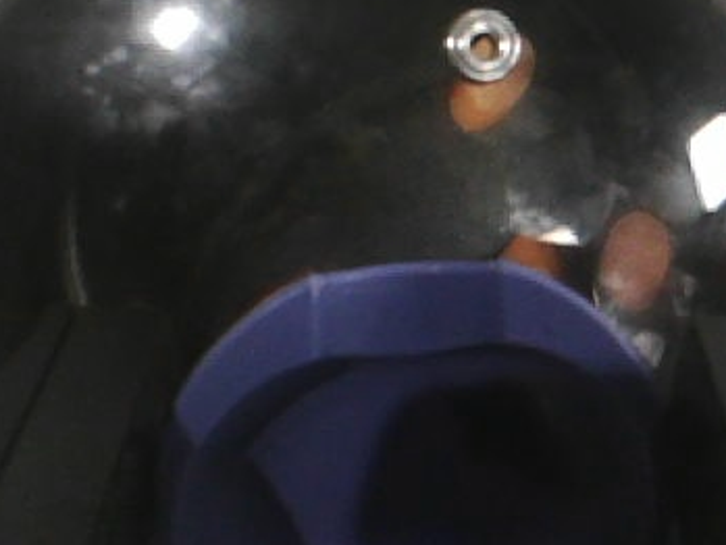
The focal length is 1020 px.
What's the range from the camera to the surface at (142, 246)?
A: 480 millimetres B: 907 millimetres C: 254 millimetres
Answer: C
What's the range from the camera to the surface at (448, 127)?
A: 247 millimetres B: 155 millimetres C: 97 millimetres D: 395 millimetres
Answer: A
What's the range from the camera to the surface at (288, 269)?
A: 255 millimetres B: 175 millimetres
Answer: A
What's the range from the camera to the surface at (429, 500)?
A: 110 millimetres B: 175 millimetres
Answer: A
